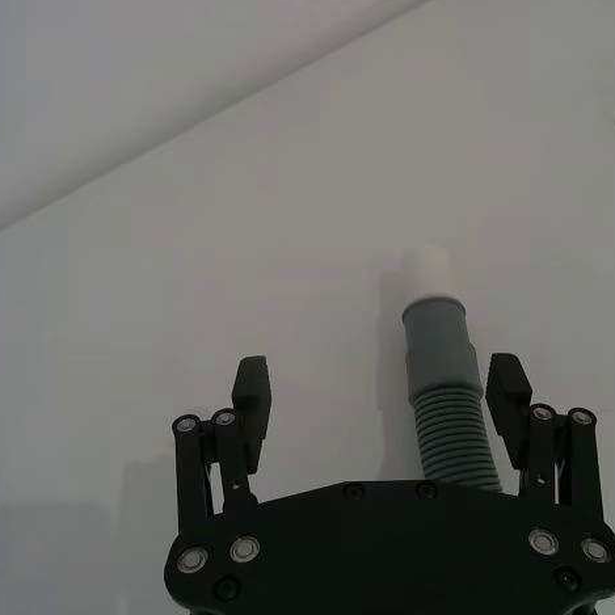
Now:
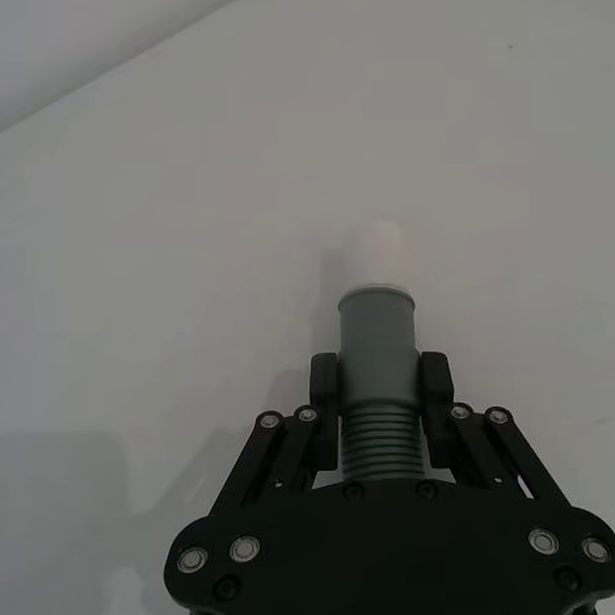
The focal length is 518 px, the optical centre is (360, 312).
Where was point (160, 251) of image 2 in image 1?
[227, 274]
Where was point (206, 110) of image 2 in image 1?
[265, 162]
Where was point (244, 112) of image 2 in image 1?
[297, 163]
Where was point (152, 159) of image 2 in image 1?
[220, 200]
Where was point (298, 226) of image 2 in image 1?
[343, 254]
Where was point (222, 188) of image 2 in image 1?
[279, 224]
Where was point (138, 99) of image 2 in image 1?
[208, 152]
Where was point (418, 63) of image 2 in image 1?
[443, 124]
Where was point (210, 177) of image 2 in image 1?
[269, 215]
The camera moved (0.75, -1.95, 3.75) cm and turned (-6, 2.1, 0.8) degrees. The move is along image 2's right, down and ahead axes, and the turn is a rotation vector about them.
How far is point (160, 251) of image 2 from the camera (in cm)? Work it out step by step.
Same point in image 1: (227, 274)
Lens distortion: small
Corrected for the turn = (227, 274) rotated by (6, -2.1, -0.8) degrees = (204, 220)
Shift in x = 204 - 160 = 44 px
Pixels from centre = 204 - 360 = -156 px
Depth = (focal length · move right - pixels from centre · move ahead) / shift = (518 · 0.75 - (-156) · 3.75) / 44 = (388.5 - (-585)) / 44 = 973.5 / 44 = 22.1 cm
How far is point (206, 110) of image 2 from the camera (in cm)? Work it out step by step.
Same point in image 1: (265, 162)
Lens distortion: small
Corrected for the turn = (265, 162) rotated by (6, -2.1, -0.8) degrees = (239, 101)
Shift in x = 239 - 206 = 33 px
Pixels from centre = 239 - 360 = -121 px
Depth = (focal length · move right - pixels from centre · move ahead) / shift = (518 · 0.75 - (-121) · 3.75) / 33 = (388.5 - (-453.75)) / 33 = 842.25 / 33 = 25.5 cm
